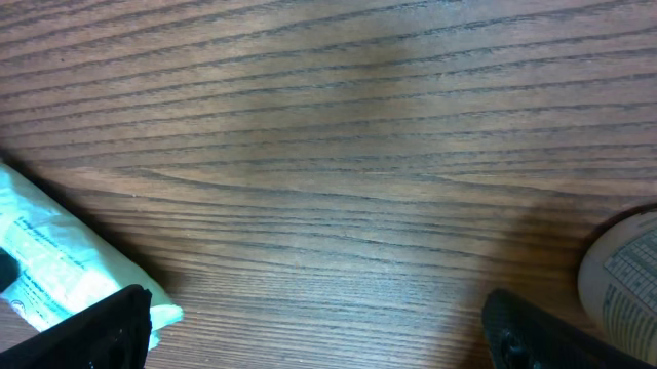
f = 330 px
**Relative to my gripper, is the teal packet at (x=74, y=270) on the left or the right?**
Left for the teal packet at (x=74, y=270).

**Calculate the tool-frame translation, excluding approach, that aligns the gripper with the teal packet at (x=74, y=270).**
It's 4.7 inches to the left and 1.2 inches down.

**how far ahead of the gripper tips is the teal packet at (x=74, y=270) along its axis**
That'd be 2.0 inches.

